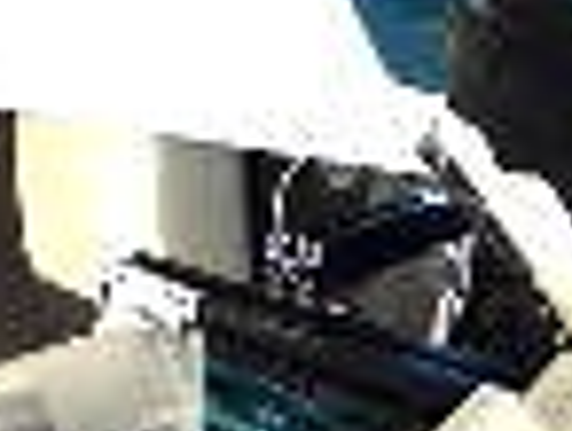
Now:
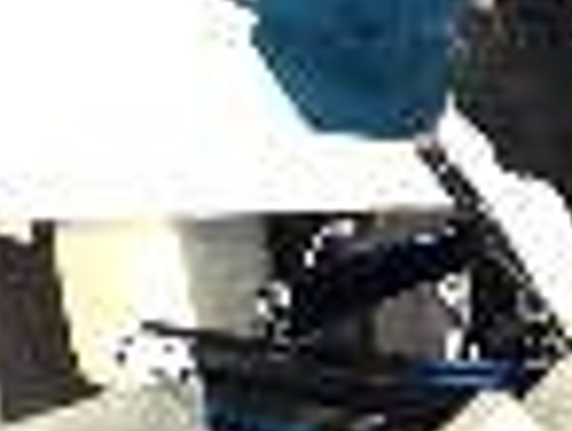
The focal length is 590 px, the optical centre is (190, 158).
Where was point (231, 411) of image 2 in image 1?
[229, 371]
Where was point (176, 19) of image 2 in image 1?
out of view
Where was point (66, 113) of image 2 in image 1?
out of view
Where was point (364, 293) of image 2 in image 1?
[387, 255]
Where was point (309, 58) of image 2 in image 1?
out of view
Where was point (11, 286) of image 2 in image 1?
out of view
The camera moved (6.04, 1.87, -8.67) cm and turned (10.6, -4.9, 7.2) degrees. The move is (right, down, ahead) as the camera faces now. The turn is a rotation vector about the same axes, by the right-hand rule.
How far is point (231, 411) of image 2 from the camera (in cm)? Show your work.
Same point in image 1: (229, 371)
Lens distortion: too large to triangulate
Estimated depth ≈ 48.0 cm
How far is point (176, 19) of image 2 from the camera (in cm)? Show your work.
Same point in image 1: out of view, so can't triangulate
Estimated depth ≈ 60.2 cm
